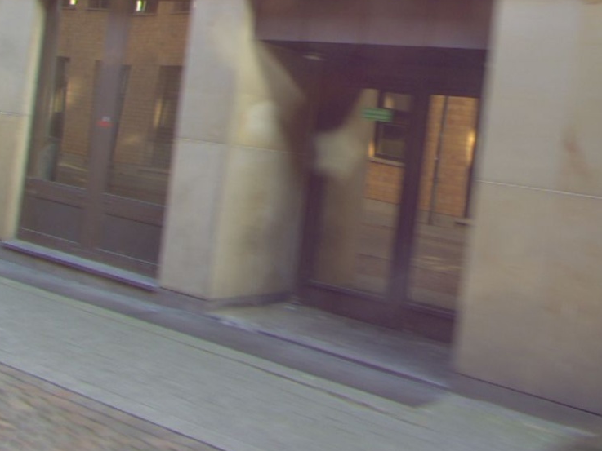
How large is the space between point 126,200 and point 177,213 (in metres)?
0.87

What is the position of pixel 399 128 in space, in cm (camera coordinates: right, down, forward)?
(90, -84, 721)

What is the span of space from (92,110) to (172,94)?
118 cm

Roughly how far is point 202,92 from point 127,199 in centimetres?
185

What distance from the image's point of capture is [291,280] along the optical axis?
7806 mm

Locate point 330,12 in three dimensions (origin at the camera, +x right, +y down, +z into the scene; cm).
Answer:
(24, -164, 640)

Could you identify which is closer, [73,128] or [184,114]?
[184,114]

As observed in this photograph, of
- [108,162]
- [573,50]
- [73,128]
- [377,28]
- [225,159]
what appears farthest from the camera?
[73,128]

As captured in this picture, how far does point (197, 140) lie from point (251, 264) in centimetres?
115

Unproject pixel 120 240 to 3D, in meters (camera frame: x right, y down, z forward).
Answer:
(-1.66, 0.13, 8.00)

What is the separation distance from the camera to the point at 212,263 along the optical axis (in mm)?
7031

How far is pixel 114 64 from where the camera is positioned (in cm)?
811

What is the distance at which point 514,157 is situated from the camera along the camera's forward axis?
17.1 feet

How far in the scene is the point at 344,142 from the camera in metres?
8.07

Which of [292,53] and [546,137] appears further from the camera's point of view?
[292,53]

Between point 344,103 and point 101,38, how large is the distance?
2.77 meters

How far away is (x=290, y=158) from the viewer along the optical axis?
24.8 feet

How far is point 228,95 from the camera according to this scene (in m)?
6.93

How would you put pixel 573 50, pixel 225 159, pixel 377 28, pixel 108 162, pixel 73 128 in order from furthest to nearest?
pixel 73 128 → pixel 108 162 → pixel 225 159 → pixel 377 28 → pixel 573 50

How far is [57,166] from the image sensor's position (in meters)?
9.23

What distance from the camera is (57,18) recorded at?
902 centimetres

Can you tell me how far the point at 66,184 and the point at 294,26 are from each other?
147 inches
